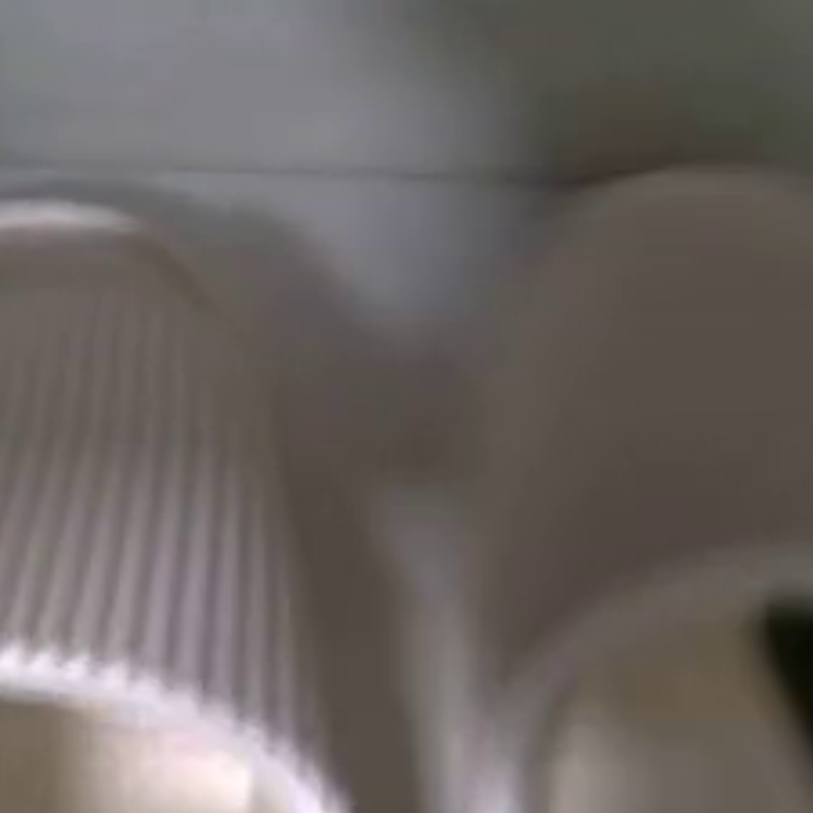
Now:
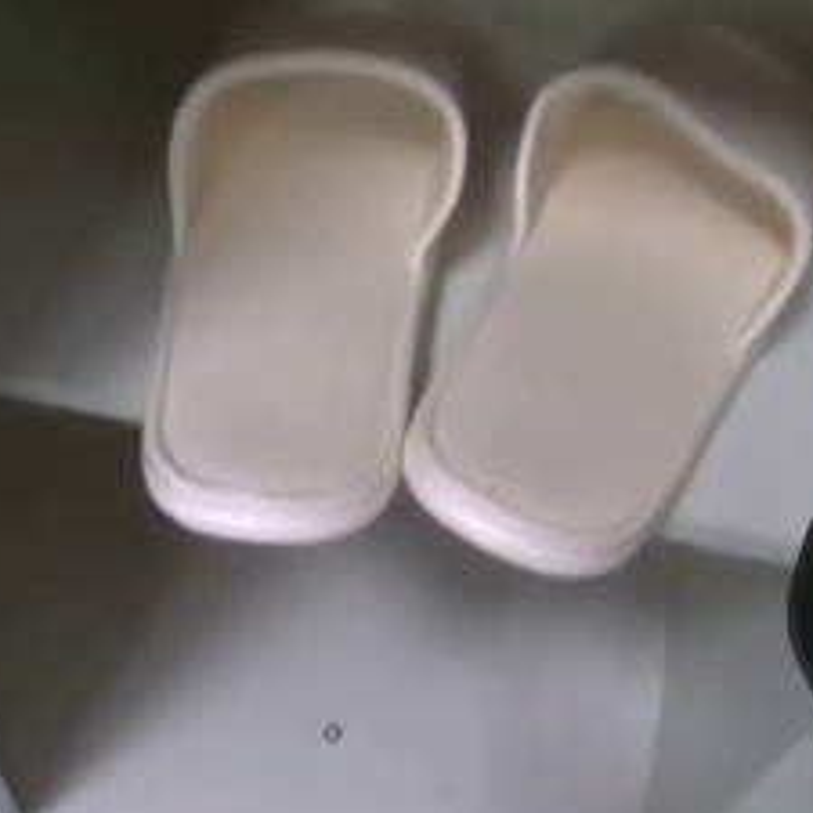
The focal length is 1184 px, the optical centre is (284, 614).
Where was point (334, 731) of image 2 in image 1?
out of view
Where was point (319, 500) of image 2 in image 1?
out of view
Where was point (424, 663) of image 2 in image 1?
out of view
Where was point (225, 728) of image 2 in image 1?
out of view
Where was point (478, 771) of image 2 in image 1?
out of view
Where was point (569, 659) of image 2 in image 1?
out of view
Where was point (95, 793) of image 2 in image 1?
out of view
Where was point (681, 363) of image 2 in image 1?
out of view
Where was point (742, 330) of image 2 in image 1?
out of view
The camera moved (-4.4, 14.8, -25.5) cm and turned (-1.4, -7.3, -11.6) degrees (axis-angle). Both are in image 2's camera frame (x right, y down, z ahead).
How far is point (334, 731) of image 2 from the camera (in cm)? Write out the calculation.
Match in image 1: out of view, so can't triangulate
Estimated depth ~ 45.3 cm
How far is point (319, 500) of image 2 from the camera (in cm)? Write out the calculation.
Match in image 1: out of view, so can't triangulate
Estimated depth ~ 26.8 cm
